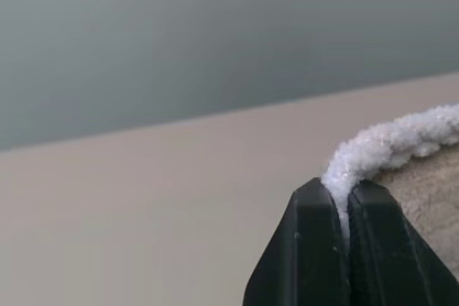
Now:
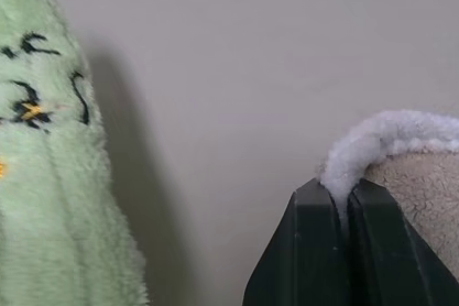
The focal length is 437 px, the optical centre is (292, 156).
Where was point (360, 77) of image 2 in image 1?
out of view
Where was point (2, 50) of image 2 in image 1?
out of view
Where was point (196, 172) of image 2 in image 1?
out of view
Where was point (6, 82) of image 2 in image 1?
out of view
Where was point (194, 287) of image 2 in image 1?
out of view
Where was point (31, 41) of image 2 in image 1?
out of view
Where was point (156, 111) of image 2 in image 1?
out of view
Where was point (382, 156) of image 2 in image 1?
moved
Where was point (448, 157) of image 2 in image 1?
moved
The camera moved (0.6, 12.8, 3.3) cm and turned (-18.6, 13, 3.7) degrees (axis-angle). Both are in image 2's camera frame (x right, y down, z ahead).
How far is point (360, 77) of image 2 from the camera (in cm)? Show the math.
In image 1: out of view, so can't triangulate
Depth ≈ 20.7 cm
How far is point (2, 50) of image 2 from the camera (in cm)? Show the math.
In image 1: out of view, so can't triangulate
Depth ≈ 12.7 cm
